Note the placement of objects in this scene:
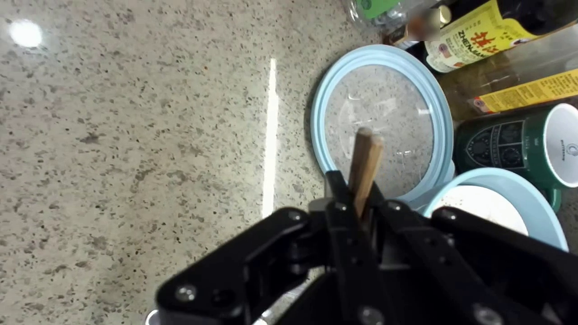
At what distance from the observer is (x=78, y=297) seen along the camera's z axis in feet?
0.825

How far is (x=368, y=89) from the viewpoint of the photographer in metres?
0.374

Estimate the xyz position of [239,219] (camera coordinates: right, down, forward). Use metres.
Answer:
(-0.048, 0.051, 0.305)

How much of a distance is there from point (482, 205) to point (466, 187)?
4.3cm

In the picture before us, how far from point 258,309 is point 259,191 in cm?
21.5

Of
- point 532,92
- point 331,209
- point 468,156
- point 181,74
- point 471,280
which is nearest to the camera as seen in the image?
point 471,280

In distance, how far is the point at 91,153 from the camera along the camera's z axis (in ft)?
0.860

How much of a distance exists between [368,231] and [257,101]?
8.24 inches

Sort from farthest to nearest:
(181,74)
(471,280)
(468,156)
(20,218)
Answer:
(468,156), (181,74), (20,218), (471,280)

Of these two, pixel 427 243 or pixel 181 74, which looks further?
pixel 181 74

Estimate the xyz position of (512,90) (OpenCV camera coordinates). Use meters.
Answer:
(0.226, -0.074, 0.338)

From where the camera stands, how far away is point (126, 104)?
27.5 centimetres

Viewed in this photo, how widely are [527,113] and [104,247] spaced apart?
0.421m

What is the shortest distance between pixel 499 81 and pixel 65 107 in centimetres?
40.4

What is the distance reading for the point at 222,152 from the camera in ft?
0.995

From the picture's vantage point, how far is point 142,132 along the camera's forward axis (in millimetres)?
278

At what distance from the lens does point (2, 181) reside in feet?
0.785

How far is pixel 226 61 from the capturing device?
31.2 cm

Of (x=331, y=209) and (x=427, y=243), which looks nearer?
(x=427, y=243)

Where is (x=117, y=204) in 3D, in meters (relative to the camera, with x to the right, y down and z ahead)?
(-0.140, 0.033, 0.267)

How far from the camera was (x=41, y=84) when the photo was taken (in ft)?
0.829

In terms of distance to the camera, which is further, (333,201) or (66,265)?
(66,265)

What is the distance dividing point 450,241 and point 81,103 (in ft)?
0.905
